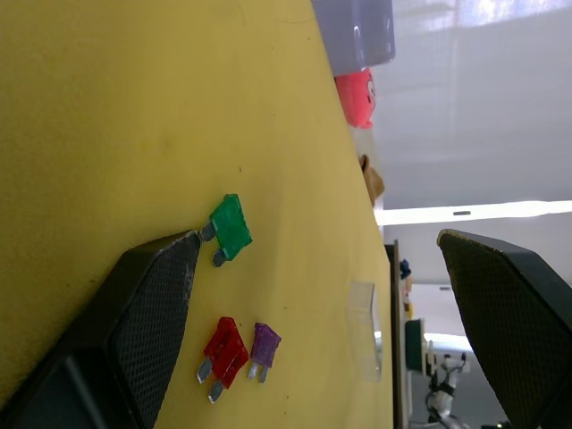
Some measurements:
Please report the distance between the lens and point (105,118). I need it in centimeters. About 7.9 cm.
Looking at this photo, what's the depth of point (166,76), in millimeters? About 100 mm.
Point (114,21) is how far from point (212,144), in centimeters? About 4.6 cm.
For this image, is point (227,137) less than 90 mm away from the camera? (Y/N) N.
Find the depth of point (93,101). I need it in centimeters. About 7.6 cm.
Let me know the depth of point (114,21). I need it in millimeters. About 83 mm.
